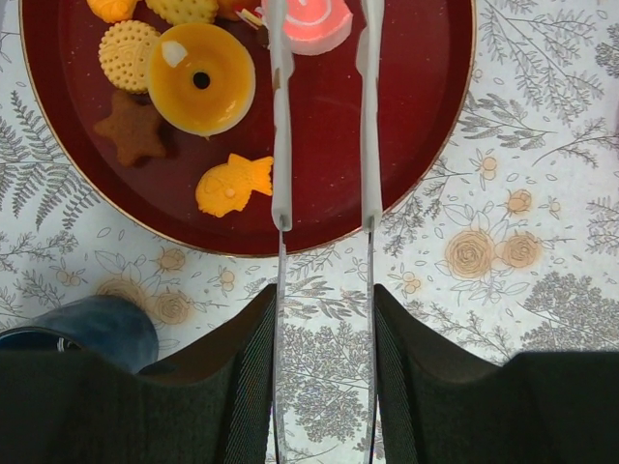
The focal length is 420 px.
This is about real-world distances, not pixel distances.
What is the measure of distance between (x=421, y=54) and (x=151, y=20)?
19.2 centimetres

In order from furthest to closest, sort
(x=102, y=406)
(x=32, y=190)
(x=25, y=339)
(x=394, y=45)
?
(x=32, y=190), (x=394, y=45), (x=25, y=339), (x=102, y=406)

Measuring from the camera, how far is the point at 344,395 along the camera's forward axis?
341 mm

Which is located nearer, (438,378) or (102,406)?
(102,406)

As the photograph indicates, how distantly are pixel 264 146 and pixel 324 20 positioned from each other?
95 mm

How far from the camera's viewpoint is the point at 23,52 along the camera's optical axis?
0.28 meters

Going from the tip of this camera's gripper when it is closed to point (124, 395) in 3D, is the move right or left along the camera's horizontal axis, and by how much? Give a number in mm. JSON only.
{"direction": "left", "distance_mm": 25}

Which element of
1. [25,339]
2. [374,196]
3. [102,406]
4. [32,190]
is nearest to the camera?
[102,406]

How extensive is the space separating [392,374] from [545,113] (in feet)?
0.97

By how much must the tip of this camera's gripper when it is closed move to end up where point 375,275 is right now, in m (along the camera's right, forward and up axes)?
(0.046, 0.178, -0.015)

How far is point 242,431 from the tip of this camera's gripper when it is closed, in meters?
0.07

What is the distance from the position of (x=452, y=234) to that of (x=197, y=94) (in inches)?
8.31

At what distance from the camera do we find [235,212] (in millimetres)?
318

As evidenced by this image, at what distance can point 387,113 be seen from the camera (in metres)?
0.30

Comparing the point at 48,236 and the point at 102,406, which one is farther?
the point at 48,236

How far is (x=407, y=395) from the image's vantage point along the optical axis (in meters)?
0.07

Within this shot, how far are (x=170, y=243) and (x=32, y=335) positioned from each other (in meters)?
0.11

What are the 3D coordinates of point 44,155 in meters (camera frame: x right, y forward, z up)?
(-0.198, 0.321, 0.057)

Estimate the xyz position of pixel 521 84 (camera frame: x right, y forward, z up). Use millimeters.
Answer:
(160, 303, 111)

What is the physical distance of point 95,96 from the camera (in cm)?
30.6

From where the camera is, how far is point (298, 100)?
1.004 ft

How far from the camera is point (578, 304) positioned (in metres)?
0.33

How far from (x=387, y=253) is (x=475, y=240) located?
0.07m

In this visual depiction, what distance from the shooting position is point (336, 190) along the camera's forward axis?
31.4 centimetres

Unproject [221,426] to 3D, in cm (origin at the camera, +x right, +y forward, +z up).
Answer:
(-1.4, 6.6, -3.1)

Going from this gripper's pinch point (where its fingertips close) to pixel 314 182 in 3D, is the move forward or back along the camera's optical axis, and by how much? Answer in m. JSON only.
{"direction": "forward", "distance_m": 0.165}

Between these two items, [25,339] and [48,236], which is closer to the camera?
[25,339]
